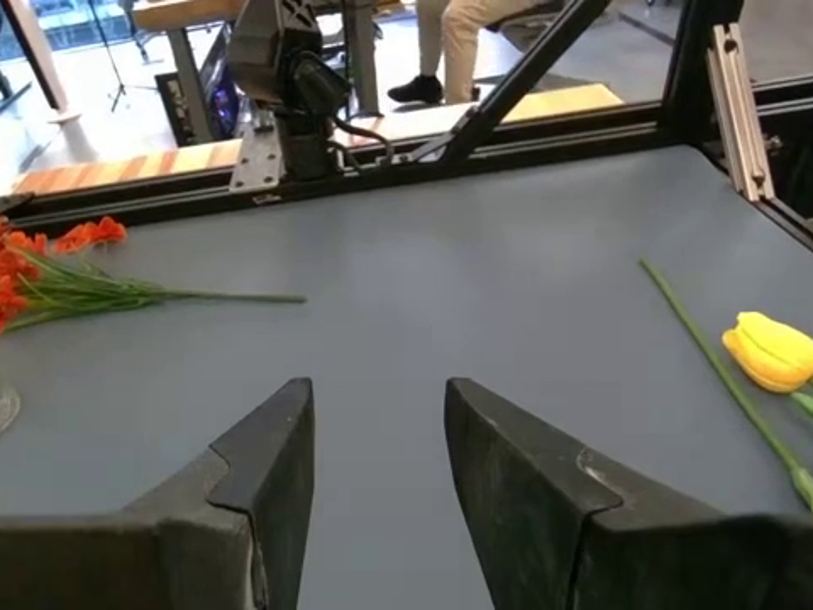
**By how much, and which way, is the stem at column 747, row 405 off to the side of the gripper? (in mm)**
right 220

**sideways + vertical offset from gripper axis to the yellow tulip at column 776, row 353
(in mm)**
right 233 / down 67

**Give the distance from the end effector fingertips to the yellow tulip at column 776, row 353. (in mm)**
298

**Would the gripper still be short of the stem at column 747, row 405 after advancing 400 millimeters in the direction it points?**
No

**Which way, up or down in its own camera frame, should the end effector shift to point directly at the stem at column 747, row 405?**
down

